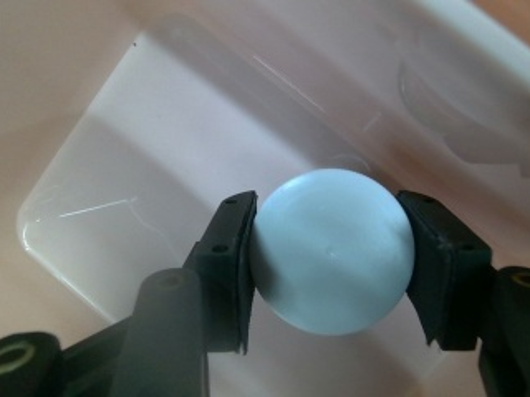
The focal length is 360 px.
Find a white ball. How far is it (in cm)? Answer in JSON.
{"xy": [332, 240], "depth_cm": 8.5}
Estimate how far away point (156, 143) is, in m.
0.169
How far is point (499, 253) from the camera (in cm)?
15.9
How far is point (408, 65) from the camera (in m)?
0.155
